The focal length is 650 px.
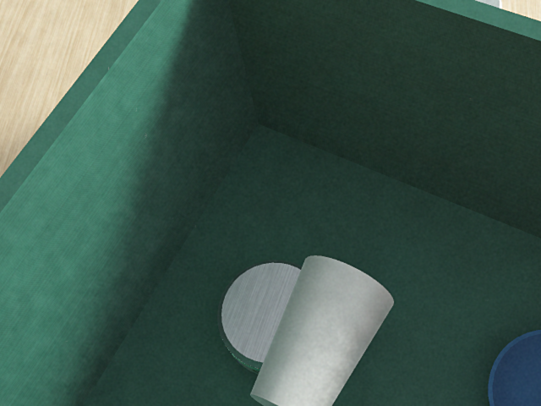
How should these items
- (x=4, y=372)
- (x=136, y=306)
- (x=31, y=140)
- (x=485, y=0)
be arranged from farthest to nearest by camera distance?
1. (x=136, y=306)
2. (x=485, y=0)
3. (x=4, y=372)
4. (x=31, y=140)

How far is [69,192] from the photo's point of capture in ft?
1.257

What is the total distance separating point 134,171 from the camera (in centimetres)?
43.9

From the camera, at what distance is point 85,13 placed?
2.267 feet

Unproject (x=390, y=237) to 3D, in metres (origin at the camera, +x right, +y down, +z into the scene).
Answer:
(0.100, 0.029, 0.538)

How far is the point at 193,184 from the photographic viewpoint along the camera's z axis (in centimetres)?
53.0

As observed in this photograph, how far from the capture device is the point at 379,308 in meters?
0.430

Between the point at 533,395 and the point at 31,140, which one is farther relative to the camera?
the point at 533,395

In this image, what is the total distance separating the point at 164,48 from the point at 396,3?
146mm

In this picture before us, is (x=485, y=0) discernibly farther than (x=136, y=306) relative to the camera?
No

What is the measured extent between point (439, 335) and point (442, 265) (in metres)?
0.058

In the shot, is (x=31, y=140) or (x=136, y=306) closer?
(x=31, y=140)

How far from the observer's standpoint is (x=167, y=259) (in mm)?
541

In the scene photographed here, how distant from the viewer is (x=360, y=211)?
1.811 ft

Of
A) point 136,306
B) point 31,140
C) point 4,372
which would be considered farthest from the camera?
point 136,306

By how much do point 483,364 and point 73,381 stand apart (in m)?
0.303

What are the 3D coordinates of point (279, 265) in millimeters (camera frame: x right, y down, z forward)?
(7, 48, 502)

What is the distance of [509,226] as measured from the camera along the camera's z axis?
530 millimetres

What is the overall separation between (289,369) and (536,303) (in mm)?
218

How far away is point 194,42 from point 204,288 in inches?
7.95

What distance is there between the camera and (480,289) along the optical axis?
510 millimetres

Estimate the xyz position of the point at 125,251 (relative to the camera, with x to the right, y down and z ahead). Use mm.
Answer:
(-103, 35, 471)

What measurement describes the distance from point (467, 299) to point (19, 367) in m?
0.325
